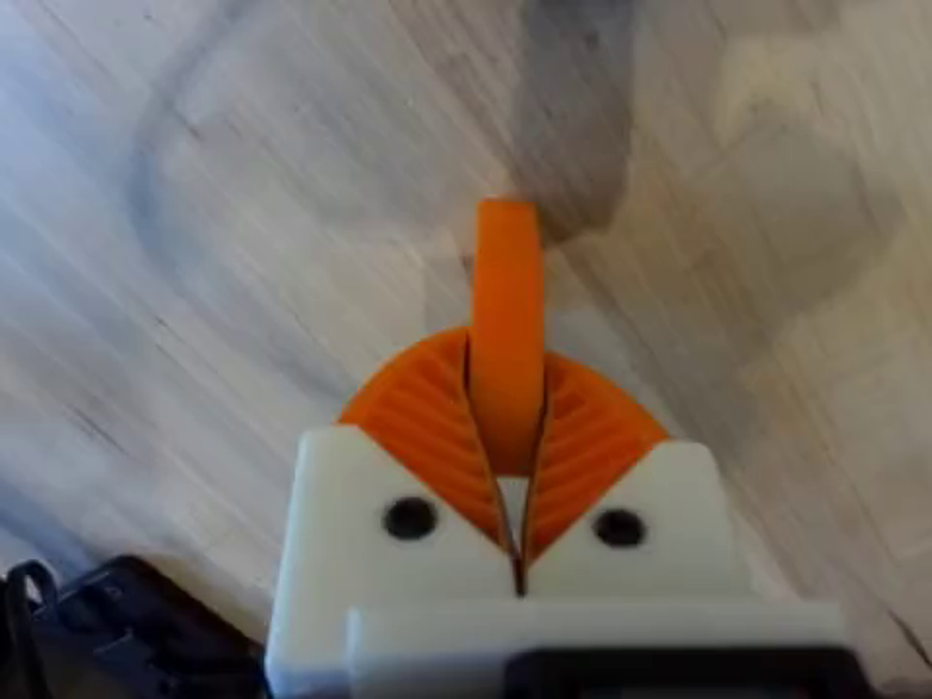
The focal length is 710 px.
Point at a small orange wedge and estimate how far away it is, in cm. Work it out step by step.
Position in the image: (505, 350)
Edge pixels: (468, 336), (544, 336)
Size in pixels = 544 - 468 = 76 px
Actual size ≈ 2.0 cm
Depth = focal length · actual size / size in pixels = 710 · 2.0 / 76 = 18.7 cm
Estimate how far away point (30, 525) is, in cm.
31.8
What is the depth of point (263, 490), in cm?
30.3
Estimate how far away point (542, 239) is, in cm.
23.9
